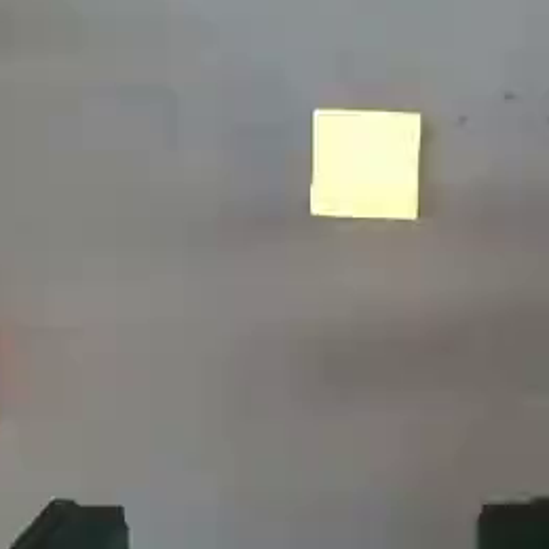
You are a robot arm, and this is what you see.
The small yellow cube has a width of 6.0 cm.
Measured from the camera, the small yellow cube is 46.6 cm away.
